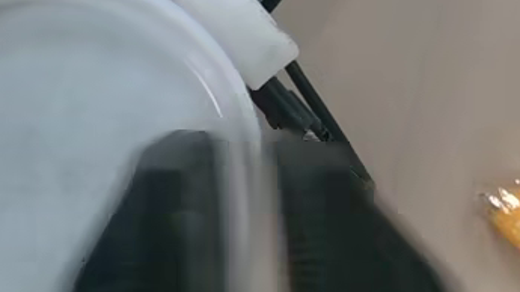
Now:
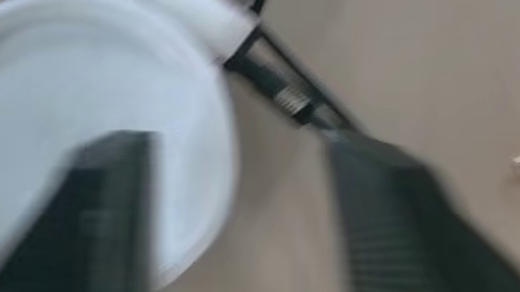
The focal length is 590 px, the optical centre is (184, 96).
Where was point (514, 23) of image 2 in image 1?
[506, 51]
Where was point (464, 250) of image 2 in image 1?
on the gripper
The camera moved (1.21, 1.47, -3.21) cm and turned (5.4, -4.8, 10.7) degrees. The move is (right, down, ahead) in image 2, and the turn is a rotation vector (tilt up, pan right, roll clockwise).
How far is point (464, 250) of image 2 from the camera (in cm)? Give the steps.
Match in image 1: it moves with the camera, so can't triangulate
Depth by eye ~ 6.6 cm
